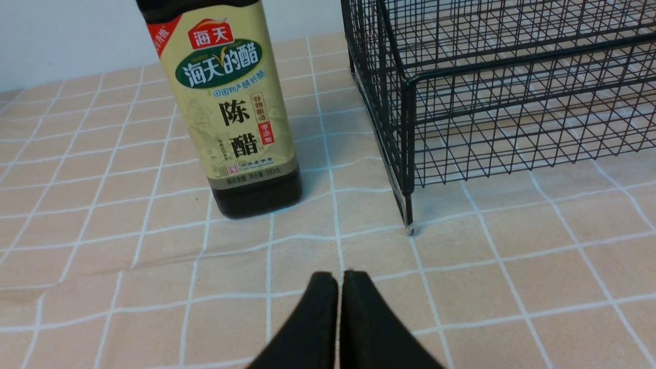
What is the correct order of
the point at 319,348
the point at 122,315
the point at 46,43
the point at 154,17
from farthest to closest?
the point at 46,43 → the point at 122,315 → the point at 154,17 → the point at 319,348

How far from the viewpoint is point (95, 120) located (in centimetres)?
49.9

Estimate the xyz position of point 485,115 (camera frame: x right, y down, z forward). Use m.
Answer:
(0.139, -0.068, 0.416)

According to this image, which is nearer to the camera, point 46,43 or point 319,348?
point 319,348

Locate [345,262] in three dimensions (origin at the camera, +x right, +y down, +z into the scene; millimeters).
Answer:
(10, 48, 310)

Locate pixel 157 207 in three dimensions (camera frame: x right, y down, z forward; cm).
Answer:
(-14.0, 1.4, 37.8)

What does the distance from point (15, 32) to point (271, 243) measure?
0.438 m

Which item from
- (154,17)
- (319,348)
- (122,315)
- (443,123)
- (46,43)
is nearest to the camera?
(319,348)

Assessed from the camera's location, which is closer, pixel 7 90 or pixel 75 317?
pixel 75 317

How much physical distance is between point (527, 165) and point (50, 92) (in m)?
0.535

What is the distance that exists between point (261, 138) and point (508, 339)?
0.191 meters

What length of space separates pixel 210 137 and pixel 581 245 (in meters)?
0.246

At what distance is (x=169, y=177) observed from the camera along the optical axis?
40.6 cm

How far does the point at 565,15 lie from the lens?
51.0 cm

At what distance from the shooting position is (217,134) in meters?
0.295

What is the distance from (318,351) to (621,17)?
0.553 metres

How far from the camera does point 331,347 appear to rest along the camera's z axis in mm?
82

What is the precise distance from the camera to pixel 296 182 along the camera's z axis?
0.343 m

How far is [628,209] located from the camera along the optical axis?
314 millimetres

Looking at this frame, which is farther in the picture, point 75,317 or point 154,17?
point 75,317

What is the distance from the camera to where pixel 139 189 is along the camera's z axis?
0.399 metres

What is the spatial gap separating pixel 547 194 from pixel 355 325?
287 millimetres

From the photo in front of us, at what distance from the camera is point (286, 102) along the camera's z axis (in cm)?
47.2
